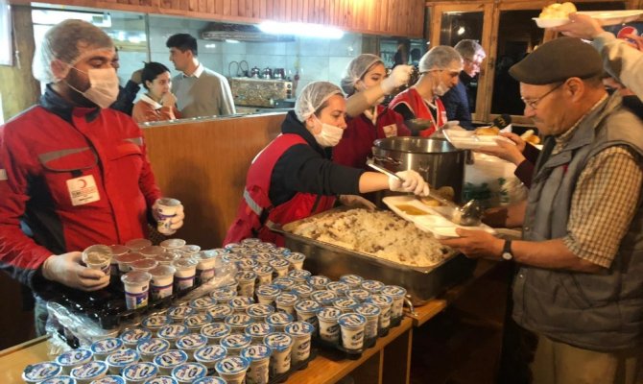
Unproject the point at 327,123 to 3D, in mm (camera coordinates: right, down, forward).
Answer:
(26, -284, 2035)

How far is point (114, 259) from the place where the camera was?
1.33 m

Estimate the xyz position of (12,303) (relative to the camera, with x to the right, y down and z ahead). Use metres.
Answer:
(-1.37, 0.49, 2.18)

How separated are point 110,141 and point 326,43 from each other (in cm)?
355

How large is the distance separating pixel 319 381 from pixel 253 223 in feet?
2.83

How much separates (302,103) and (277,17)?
1743 millimetres

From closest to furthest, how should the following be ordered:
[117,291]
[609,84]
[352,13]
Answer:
[117,291] → [609,84] → [352,13]

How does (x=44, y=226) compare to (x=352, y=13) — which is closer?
(x=44, y=226)

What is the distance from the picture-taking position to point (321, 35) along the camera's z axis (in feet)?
14.1

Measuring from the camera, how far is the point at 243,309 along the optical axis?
51.7 inches

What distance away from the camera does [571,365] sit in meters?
1.52

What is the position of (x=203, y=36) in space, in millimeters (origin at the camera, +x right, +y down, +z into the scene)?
(-987, -1302, 4133)

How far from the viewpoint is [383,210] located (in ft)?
6.79

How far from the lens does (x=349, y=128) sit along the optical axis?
2.66 m

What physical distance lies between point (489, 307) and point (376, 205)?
115 centimetres

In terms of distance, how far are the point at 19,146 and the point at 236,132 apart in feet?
5.34

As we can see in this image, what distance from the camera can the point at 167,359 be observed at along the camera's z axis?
41.8 inches

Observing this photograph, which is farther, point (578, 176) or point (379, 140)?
point (379, 140)

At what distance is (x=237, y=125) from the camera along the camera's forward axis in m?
3.00

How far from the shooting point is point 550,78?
1.39 m

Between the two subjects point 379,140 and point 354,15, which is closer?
point 379,140

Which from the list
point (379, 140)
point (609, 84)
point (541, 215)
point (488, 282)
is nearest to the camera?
point (541, 215)

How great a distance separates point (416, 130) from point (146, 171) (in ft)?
5.23
